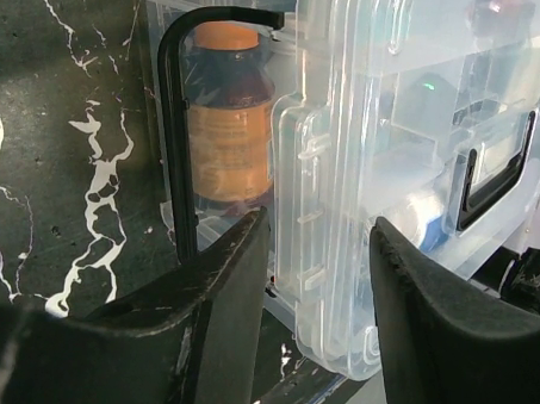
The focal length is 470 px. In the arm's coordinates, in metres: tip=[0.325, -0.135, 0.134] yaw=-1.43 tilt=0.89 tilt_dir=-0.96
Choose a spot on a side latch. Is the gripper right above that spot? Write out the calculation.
Side latch: at (324, 197)
Where the gripper would land: (315, 222)
Gap right in the picture ≈ -0.001 m
Gap up in the picture ≈ 0.012 m
Picture right, in the arm's axes = (cos(yaw), sin(yaw)) = (cos(-1.43), sin(-1.43)) = (0.140, -0.990)
Picture up, in the arm's axes = (-sin(yaw), cos(yaw)) = (0.990, 0.140)
Move = gap right × picture right + gap up × picture up = -0.001 × (0.140, -0.990) + 0.012 × (0.990, 0.140) = (0.012, 0.003) m
Target = tip + move = (0.325, -0.135) + (0.012, 0.003) = (0.337, -0.132) m
Length of the move = √(0.012² + 0.003²) = 0.012 m
Lined up (within 0.02 m)? 0.012 < 0.02, so yes
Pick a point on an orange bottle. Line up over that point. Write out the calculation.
Orange bottle: at (229, 129)
Where the gripper would land: (315, 222)
Gap right in the picture ≈ 0.023 m, after correcting for the viewing angle (in raw pixels, the point is left of the landing spot)
Gap up in the picture ≈ 0.001 m
Picture right, in the arm's axes = (cos(yaw), sin(yaw)) = (cos(-1.43), sin(-1.43)) = (0.140, -0.990)
Picture up, in the arm's axes = (-sin(yaw), cos(yaw)) = (0.990, 0.140)
Move = gap right × picture right + gap up × picture up = 0.023 × (0.140, -0.990) + 0.001 × (0.990, 0.140) = (0.004, -0.023) m
Target = tip + move = (0.325, -0.135) + (0.004, -0.023) = (0.329, -0.158) m
Length of the move = √(0.004² + (-0.023)²) = 0.023 m
Lined up to begin with (within 0.02 m)? 0.023 ≥ 0.02, so no
